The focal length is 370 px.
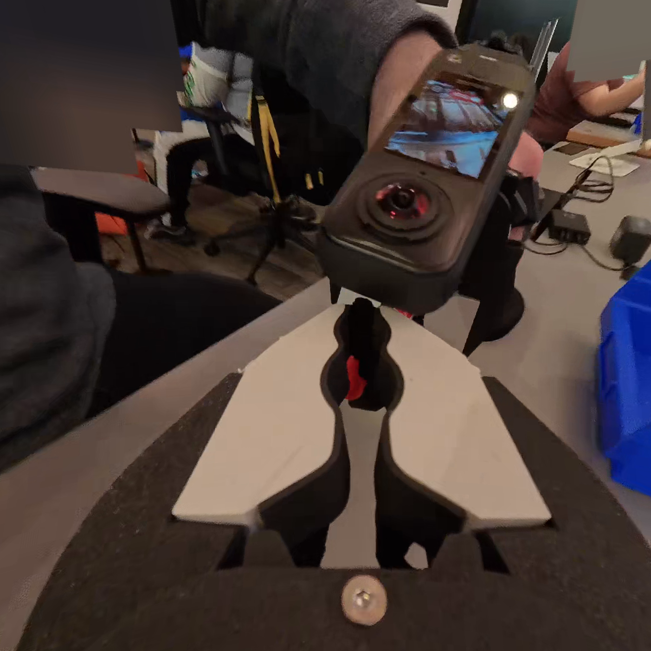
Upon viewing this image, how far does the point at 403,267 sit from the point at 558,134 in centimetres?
219.5

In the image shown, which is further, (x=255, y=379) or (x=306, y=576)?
(x=255, y=379)

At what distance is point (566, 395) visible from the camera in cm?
32.3

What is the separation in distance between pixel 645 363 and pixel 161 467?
0.464m

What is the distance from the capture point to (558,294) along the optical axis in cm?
45.8

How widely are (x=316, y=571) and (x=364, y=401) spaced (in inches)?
4.43

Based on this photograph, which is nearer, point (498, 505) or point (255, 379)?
point (498, 505)

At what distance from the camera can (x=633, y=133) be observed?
57.30 inches

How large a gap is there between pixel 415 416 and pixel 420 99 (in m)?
0.115

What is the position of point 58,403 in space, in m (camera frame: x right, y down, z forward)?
(-0.207, 0.064, 0.315)

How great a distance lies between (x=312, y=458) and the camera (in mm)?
71

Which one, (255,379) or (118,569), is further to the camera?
(255,379)

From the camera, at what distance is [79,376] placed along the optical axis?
33.6 centimetres

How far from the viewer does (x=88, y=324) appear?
0.373 metres

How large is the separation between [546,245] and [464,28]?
0.384 metres

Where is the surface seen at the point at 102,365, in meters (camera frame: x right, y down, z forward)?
(-0.207, 0.040, 0.376)

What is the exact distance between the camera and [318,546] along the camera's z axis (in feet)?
0.734

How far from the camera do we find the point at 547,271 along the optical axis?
0.507m

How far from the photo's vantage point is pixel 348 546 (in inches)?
8.82

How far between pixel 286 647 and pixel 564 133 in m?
2.281

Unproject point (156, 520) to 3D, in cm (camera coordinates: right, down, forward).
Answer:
(-2.7, 3.2, 6.3)
